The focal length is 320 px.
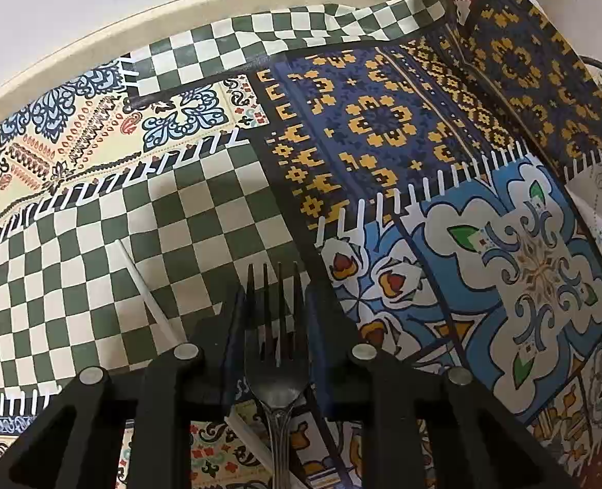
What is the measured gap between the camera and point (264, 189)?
0.487ft

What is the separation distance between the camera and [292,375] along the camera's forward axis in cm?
11.9

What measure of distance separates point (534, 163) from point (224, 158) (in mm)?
200

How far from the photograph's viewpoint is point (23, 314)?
11.7 cm

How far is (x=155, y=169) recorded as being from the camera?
0.495 feet

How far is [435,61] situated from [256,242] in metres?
0.197

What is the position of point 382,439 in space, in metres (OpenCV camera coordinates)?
(0.017, 0.040, 0.054)

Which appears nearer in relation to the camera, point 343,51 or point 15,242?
point 15,242

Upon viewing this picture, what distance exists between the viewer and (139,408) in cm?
5.8

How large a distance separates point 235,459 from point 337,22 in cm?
28.1

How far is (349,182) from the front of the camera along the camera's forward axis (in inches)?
5.99

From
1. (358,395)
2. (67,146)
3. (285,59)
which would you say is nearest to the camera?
(358,395)

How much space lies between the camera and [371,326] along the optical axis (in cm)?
12.6

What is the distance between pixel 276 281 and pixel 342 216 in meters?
0.043

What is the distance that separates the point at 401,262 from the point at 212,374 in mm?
95

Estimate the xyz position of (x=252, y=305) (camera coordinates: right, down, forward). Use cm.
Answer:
(-2.0, 2.5, 12.8)

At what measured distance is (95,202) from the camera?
14.2 cm

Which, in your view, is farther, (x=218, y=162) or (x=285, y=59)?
(x=285, y=59)

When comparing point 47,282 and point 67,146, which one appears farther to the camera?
point 67,146

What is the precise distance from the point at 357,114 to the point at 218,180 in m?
0.088

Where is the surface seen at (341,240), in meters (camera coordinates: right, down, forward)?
(0.018, -0.001, 0.140)

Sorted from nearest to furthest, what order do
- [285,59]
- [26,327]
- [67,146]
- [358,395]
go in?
[358,395], [26,327], [67,146], [285,59]

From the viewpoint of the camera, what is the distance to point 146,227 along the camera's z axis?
139mm
